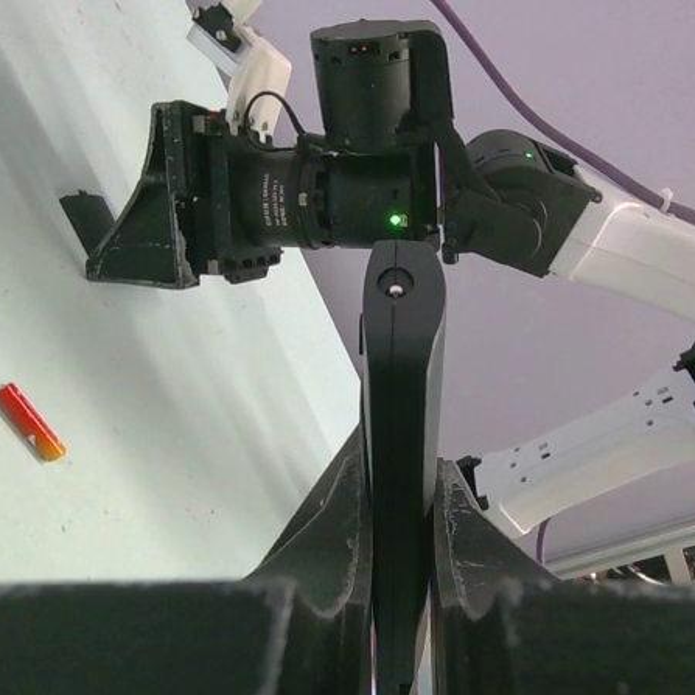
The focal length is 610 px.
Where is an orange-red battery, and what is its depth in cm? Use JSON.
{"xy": [10, 400], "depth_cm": 28.8}
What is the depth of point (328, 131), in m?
0.33
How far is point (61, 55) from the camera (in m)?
0.43
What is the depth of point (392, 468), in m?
0.10
